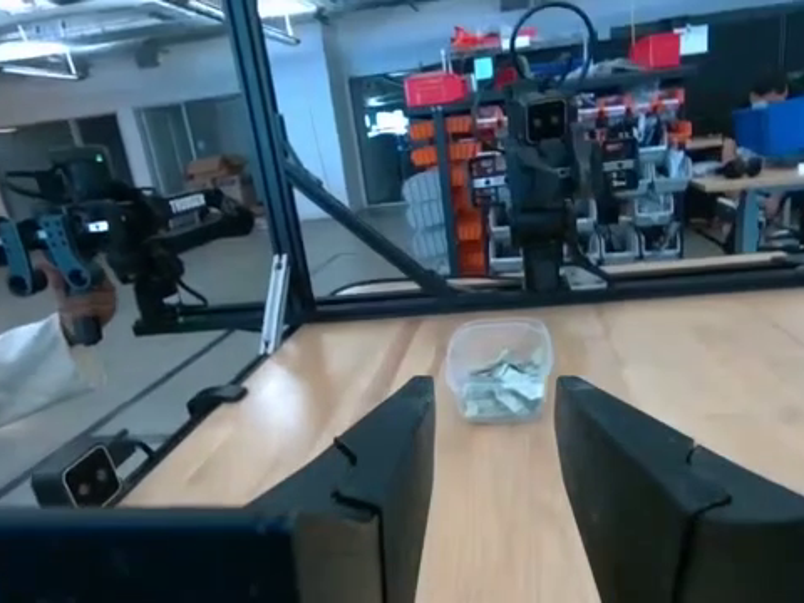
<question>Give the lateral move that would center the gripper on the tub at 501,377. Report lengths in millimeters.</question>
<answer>right: 44 mm</answer>
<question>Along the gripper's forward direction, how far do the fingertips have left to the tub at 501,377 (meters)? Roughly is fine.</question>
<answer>0.34 m</answer>
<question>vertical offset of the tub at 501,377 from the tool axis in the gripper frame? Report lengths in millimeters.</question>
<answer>down: 176 mm</answer>
